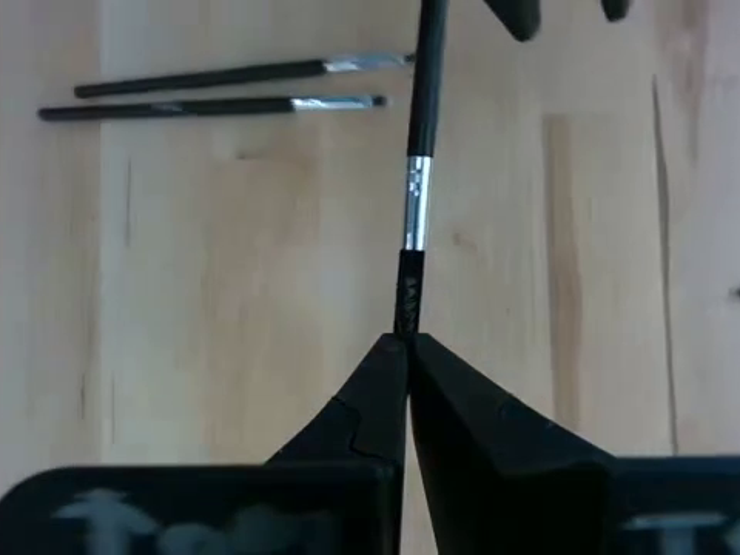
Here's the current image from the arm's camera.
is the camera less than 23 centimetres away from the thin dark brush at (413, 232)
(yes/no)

yes

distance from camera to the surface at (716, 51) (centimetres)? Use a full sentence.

The surface at (716, 51) is at a depth of 19.3 centimetres.

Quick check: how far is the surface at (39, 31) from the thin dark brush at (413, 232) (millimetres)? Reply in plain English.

Straight-line distance, the surface at (39, 31) to the thin dark brush at (413, 232): 199 millimetres.

